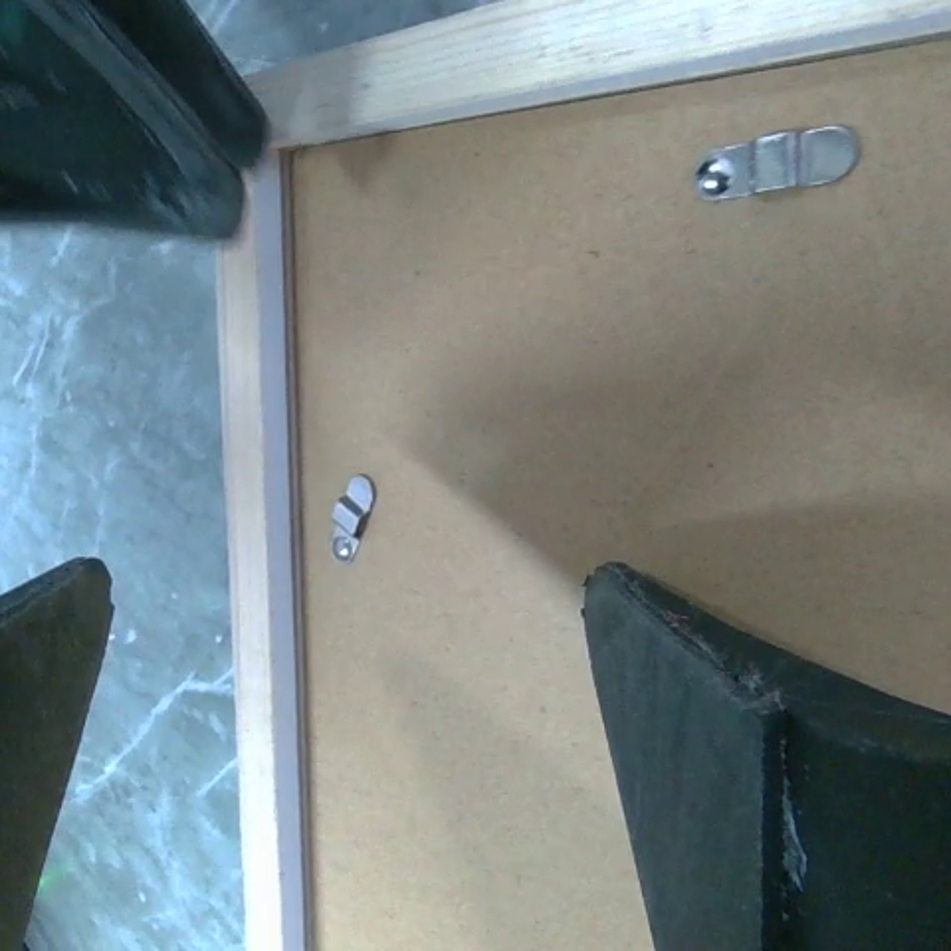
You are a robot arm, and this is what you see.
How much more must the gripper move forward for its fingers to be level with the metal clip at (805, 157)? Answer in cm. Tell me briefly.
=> Approx. 3.2cm.
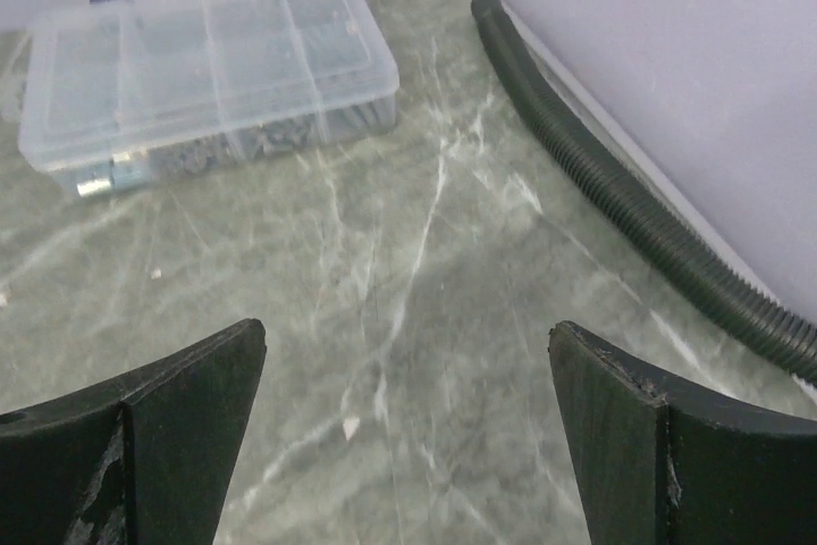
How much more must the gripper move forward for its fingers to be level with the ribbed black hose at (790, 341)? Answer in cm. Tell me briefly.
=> Approx. 3.7cm.
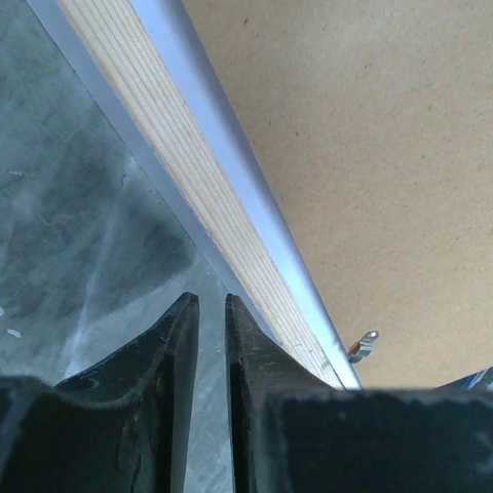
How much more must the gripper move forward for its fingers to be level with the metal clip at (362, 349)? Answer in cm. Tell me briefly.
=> Approx. 2.1cm.
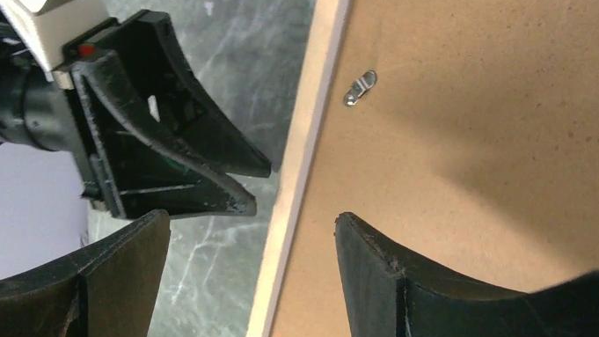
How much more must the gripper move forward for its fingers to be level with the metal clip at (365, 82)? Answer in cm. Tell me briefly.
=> Approx. 7.7cm.
